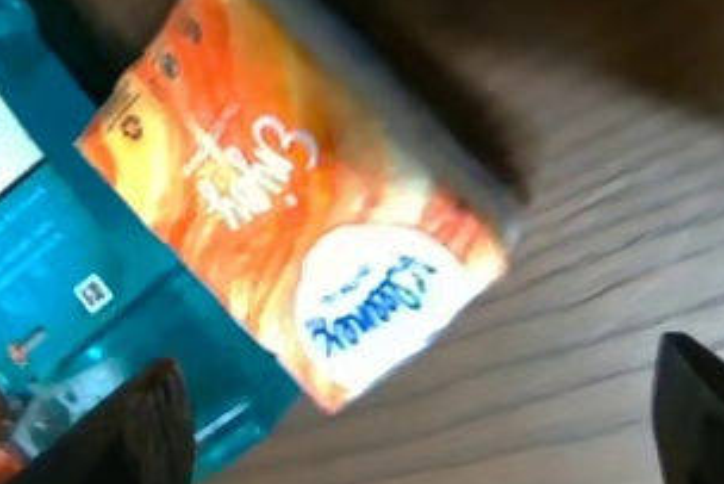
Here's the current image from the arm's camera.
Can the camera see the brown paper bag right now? no
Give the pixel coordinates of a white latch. I can't tell, because I don't see any white latch.
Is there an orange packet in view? yes
